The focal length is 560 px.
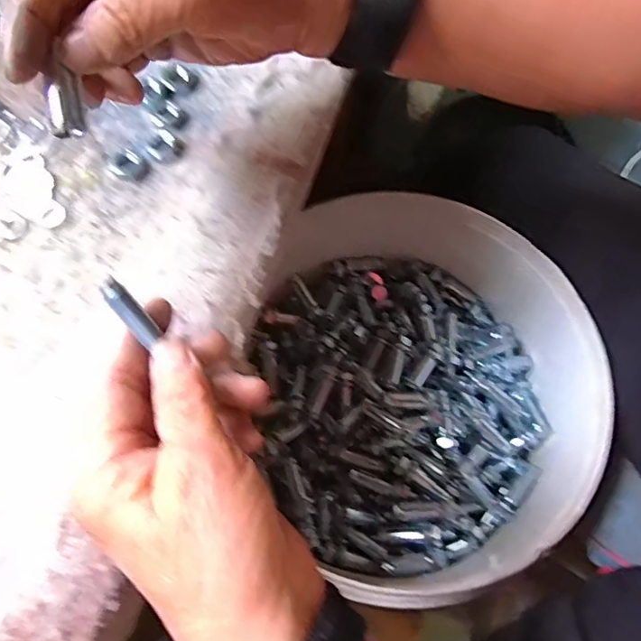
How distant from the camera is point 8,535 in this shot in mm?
226

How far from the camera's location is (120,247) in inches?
11.05

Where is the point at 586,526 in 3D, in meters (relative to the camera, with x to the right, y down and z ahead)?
(0.203, 0.157, 0.427)

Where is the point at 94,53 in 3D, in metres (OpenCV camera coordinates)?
(-0.081, -0.096, 0.200)

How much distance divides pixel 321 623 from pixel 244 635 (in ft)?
0.10

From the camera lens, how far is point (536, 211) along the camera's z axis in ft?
1.54

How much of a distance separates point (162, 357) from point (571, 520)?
304mm

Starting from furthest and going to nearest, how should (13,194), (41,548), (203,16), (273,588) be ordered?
1. (13,194)
2. (41,548)
3. (203,16)
4. (273,588)

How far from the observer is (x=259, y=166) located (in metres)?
0.29

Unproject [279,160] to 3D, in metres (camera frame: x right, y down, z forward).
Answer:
(-0.022, -0.085, 0.296)

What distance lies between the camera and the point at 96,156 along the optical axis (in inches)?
11.83

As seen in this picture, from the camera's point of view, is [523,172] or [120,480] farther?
[523,172]

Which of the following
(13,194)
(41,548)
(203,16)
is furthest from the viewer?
(13,194)

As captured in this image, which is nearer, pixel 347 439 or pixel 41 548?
pixel 41 548

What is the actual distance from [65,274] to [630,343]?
41.1 cm

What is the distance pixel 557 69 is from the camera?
24.5 cm

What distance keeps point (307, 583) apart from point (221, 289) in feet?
0.46

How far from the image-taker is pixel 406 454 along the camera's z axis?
476 millimetres

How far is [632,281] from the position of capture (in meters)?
0.45

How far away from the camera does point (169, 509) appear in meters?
0.17

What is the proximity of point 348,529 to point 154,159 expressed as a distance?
327 mm

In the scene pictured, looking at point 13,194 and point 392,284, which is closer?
point 13,194

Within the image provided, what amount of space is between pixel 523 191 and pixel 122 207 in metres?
0.33
